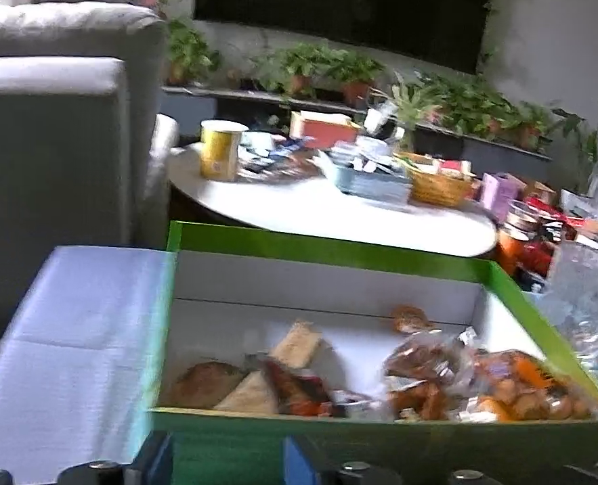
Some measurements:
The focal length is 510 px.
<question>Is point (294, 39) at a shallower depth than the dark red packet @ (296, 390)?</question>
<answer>No.</answer>
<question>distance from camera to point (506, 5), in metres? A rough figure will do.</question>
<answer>Its depth is about 2.65 m.</answer>
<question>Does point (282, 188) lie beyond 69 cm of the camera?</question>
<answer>Yes.</answer>
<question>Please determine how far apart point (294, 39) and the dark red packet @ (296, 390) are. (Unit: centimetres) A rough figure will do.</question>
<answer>About 259 cm.</answer>
